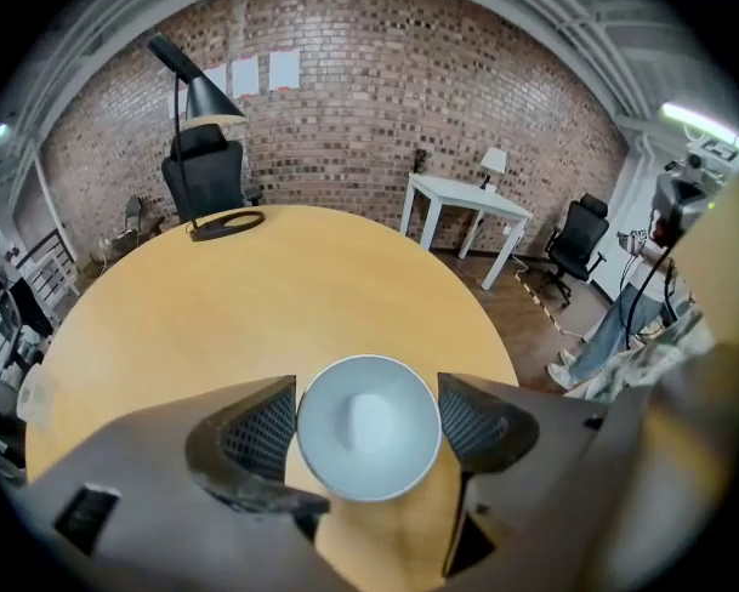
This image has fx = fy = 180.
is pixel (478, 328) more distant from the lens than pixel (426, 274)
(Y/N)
N.
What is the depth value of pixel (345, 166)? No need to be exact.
125cm.
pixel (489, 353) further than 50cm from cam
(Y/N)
N.
